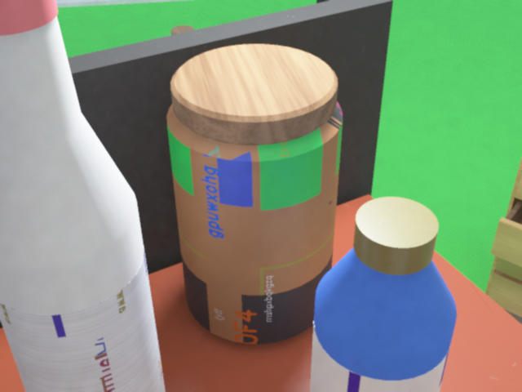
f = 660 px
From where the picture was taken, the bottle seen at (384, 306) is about 24.3 centimetres away.
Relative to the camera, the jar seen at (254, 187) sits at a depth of 30.2 centimetres.
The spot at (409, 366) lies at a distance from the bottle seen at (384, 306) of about 2.6 centimetres.
